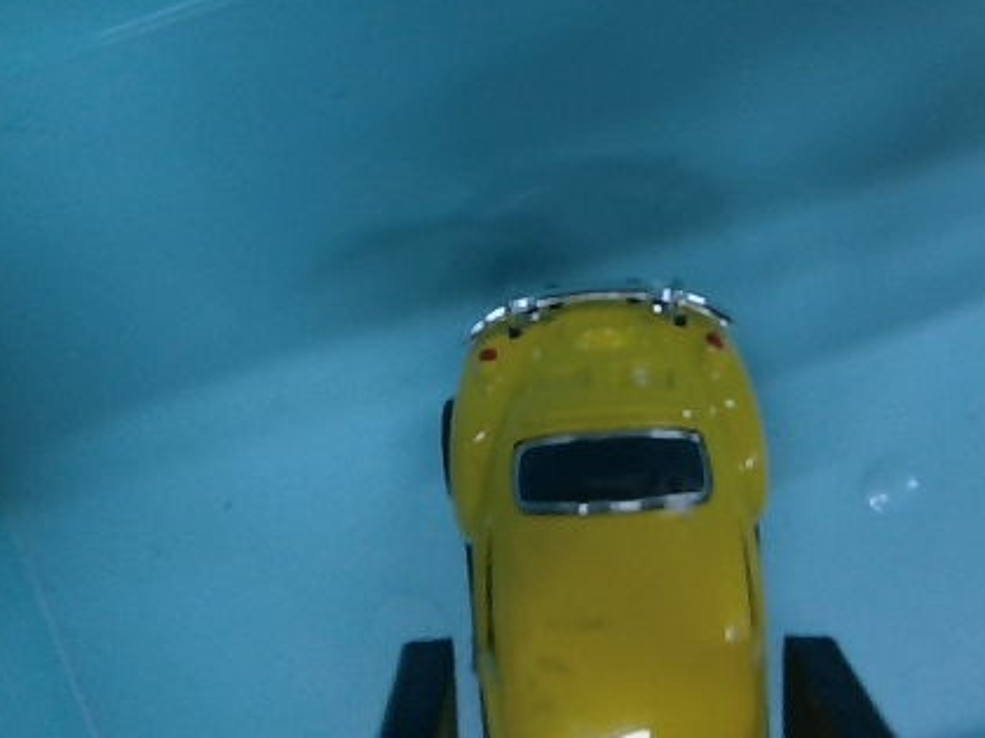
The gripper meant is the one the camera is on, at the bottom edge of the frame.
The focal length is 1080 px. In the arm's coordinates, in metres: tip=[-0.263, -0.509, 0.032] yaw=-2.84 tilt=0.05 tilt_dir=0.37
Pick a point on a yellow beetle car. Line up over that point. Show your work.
Yellow beetle car: pixel (615, 565)
Going straight down, the gripper lands at: (620, 706)
Offset right in the picture ≈ -0.001 m
Offset up in the picture ≈ 0.028 m
Picture right, in the arm's axes = (cos(yaw), sin(yaw)) = (cos(-2.84), sin(-2.84)) = (-0.955, -0.297)
Picture up, in the arm's axes = (-sin(yaw), cos(yaw)) = (0.297, -0.955)
Move = offset right · picture right + offset up · picture up = -0.001 · (-0.955, -0.297) + 0.028 · (0.297, -0.955) = (0.009, -0.026) m
New position = tip + move = (-0.263, -0.509) + (0.009, -0.026) = (-0.254, -0.535) m
Distance to move = √(0.009² + (-0.026)²) = 0.028 m
Already lined up (within 0.02 m)? 0.028 ≥ 0.02, so no
